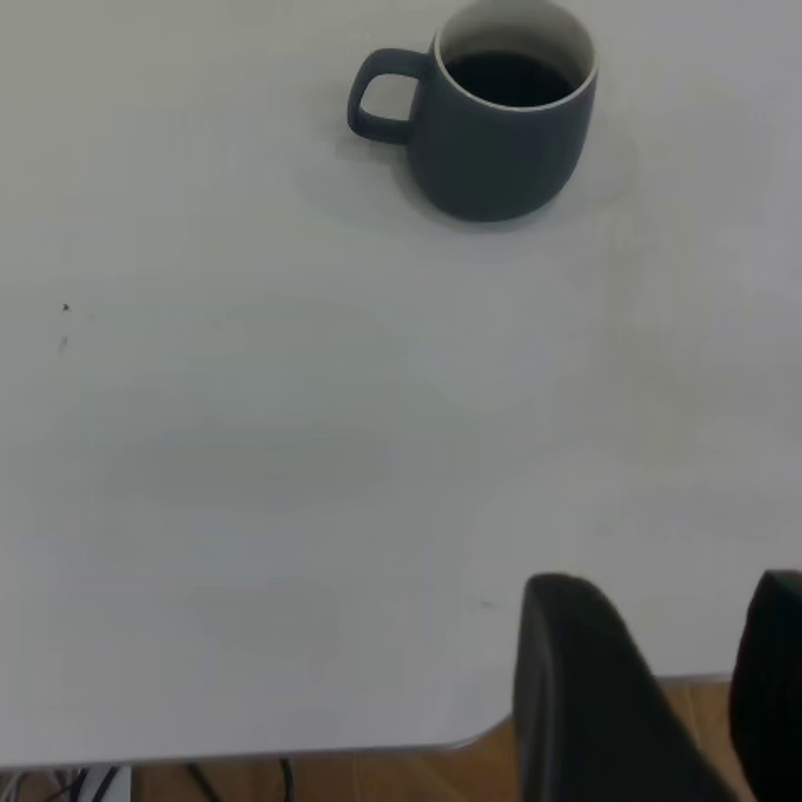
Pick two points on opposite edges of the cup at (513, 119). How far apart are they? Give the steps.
True size ≈ 10.3 cm
Endpoints: (432, 46), (571, 171)
Size in the image = √((571 − 432)² + (171 − 46)²) = 187 px
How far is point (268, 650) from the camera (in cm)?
47.9
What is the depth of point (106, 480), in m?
0.52
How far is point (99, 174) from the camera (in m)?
0.60
